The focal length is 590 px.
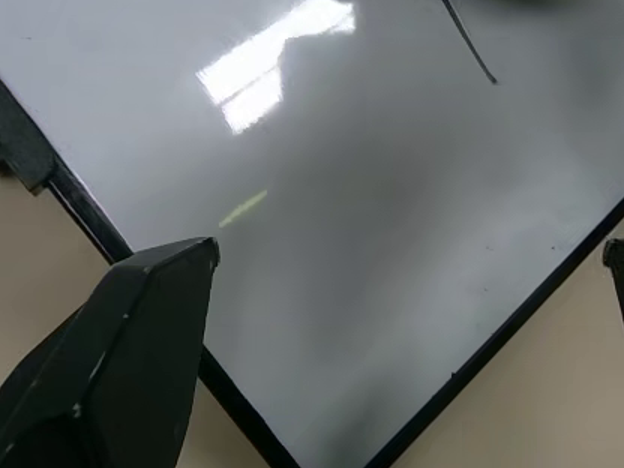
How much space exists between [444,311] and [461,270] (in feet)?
0.041

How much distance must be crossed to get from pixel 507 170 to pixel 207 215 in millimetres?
89

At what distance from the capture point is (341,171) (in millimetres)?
154

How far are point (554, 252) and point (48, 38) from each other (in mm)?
146

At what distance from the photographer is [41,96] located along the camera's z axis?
0.129m

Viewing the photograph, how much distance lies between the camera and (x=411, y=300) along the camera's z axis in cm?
15.7

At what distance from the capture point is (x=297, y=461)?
5.64 inches

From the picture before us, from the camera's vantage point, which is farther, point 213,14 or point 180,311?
point 213,14

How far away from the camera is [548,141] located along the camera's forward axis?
17.7cm

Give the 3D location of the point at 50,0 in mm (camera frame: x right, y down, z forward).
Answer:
(-57, -51, 131)

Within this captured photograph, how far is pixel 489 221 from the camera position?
0.168 m

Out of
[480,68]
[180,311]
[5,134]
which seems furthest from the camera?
[480,68]

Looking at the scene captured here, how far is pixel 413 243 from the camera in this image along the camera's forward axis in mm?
159

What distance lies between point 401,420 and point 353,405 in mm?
14

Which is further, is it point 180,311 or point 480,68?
point 480,68

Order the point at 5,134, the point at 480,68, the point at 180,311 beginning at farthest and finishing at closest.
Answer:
1. the point at 480,68
2. the point at 5,134
3. the point at 180,311

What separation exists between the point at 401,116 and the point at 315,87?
0.083 feet

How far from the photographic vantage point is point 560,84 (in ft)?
0.587

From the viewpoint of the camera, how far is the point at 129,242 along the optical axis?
0.440ft

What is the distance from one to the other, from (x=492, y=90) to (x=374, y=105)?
0.040 m

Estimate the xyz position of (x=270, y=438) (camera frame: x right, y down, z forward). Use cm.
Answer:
(-0.9, 4.8, 14.1)

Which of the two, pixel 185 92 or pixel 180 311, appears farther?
pixel 185 92

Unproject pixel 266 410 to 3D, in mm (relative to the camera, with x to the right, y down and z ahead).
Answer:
(-10, 41, 141)
